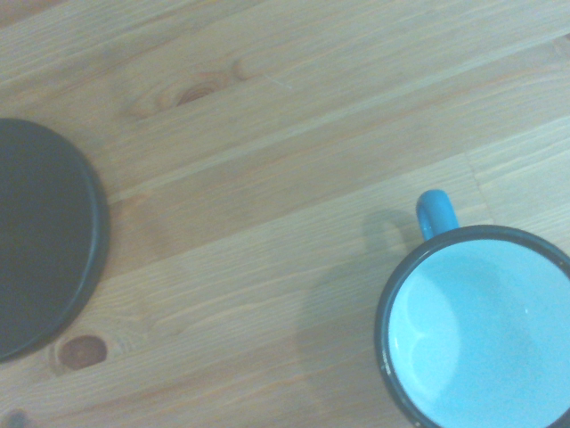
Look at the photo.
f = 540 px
How much distance lies between the surface at 29,79 and the mug at pixel 477,335, point to point (cm)? Round it. 33
How much distance lies between the surface at 485,218 and the surface at 427,319, point to point (cm)? Round it. 7
How much distance lies between the surface at 563,91 and the surface at 113,280, point to point (cm)? Round it. 29
How much distance lies between the surface at 485,241 and the surface at 60,57, point to point (cm)? Round it. 30
Can you tell if the mug at pixel 477,335 is more than 40 centimetres away from the camera? No
Give the depth of the surface at 485,241 relative to the camera. Measure in cm. Round it. 23
What is the distance between the camera and the surface at 29,79 (cm)? Round it. 37
